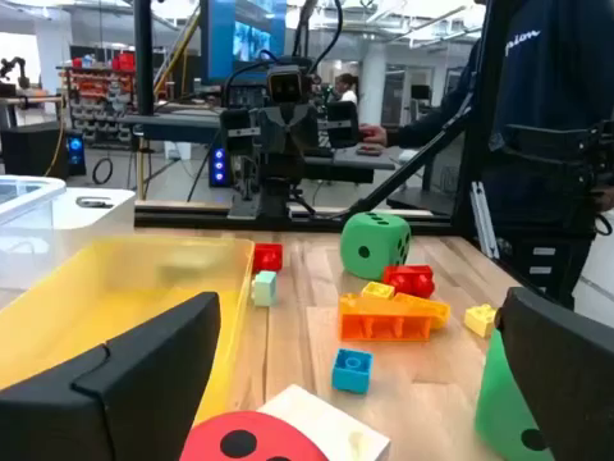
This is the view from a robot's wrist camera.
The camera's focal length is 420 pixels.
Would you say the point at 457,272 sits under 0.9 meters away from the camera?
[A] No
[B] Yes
B

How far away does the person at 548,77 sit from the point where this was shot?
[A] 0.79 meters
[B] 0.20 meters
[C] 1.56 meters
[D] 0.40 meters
A

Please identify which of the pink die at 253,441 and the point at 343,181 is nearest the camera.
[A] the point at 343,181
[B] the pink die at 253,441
B

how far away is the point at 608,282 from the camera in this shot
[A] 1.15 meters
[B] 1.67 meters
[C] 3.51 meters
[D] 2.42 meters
D

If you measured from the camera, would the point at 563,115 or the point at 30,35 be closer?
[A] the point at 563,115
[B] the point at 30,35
A

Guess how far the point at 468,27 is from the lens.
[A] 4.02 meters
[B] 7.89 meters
A

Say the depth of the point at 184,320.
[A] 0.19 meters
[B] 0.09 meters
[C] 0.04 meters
B

